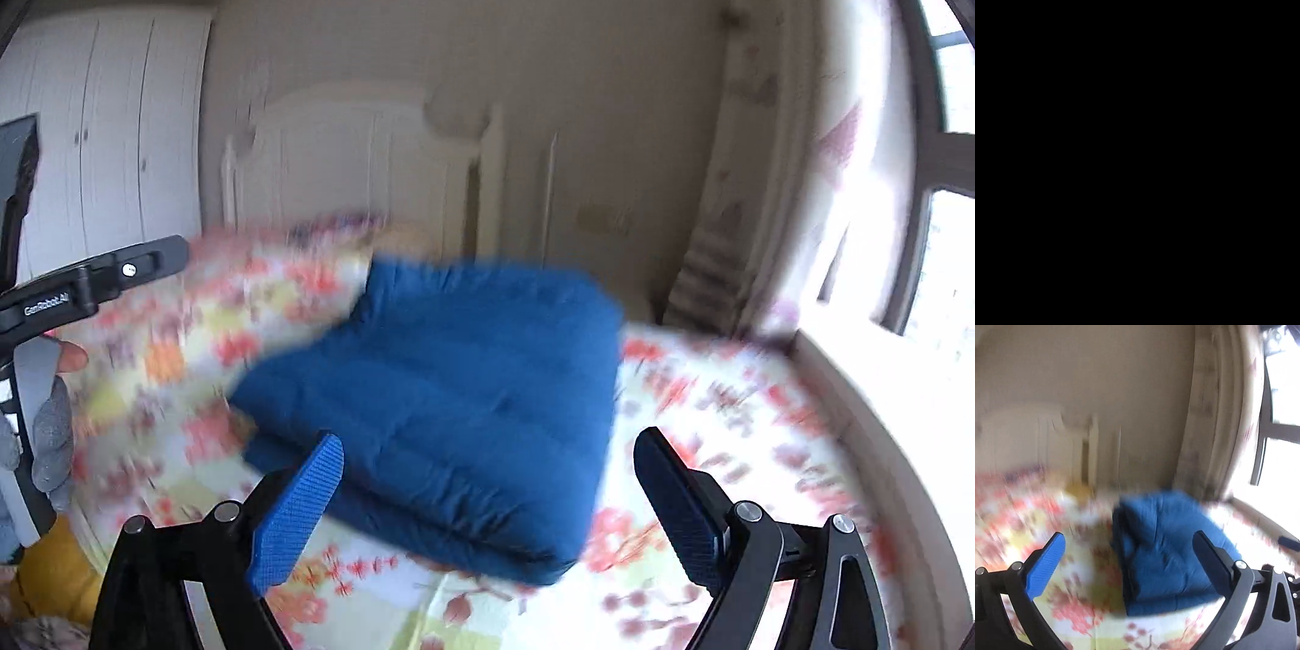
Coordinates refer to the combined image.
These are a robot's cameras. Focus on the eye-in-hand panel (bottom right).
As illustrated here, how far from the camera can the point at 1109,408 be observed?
1.104m

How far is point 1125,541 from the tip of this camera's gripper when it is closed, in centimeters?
16.1

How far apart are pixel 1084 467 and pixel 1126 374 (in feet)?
2.845

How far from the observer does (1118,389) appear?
3.479 ft

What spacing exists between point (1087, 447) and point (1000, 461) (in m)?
0.897

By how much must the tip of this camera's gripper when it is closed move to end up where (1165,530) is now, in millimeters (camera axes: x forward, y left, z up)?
(153, -61, -44)

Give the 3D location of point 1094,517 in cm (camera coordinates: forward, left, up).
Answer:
(49.1, 14.3, -9.9)

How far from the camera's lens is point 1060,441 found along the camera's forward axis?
1.087 m

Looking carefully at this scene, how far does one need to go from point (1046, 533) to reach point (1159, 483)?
1128 millimetres

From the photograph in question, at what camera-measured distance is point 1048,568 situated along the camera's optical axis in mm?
73

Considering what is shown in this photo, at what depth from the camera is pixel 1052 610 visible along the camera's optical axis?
0.563 feet

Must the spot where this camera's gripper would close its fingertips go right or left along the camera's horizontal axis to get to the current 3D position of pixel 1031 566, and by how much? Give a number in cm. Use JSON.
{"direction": "left", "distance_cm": 4.8}

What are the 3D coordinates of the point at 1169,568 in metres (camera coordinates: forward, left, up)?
(0.192, -0.046, -0.112)

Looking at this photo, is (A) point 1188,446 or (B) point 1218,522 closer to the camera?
(B) point 1218,522

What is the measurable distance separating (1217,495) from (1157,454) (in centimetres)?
71.2

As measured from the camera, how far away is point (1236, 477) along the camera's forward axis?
0.651 m

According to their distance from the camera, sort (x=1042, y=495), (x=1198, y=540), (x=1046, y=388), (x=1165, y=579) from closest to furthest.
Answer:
1. (x=1198, y=540)
2. (x=1165, y=579)
3. (x=1042, y=495)
4. (x=1046, y=388)

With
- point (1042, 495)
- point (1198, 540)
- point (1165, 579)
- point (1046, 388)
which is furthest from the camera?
point (1046, 388)

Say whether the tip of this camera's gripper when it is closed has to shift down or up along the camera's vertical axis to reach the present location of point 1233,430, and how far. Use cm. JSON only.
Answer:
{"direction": "up", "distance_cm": 31.4}

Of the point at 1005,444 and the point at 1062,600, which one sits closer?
the point at 1062,600

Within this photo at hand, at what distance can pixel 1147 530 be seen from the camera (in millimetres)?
279

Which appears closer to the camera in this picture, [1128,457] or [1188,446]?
[1188,446]

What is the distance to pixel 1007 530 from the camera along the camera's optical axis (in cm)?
27.5

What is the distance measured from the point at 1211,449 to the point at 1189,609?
909 millimetres

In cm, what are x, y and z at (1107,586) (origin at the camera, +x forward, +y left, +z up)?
(25.3, 5.6, -19.4)

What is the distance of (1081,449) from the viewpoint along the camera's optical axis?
114.4 centimetres

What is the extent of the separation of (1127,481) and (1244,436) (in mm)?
981
